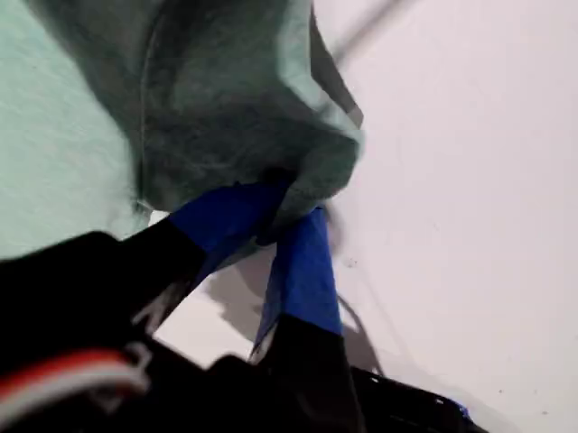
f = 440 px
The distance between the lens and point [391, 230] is 19.1 cm.
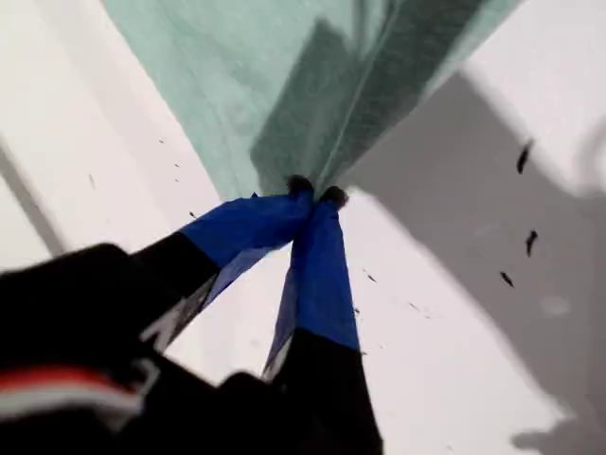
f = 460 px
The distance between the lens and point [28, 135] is 29.5 cm.
